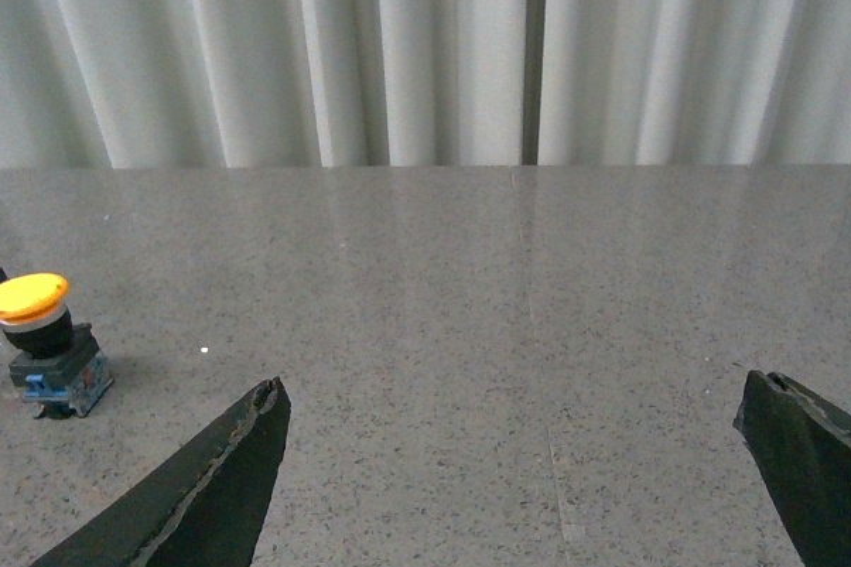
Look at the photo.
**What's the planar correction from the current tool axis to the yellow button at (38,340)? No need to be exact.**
9 inches to the left, 4 inches down

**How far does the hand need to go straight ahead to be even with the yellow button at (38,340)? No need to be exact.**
6 inches

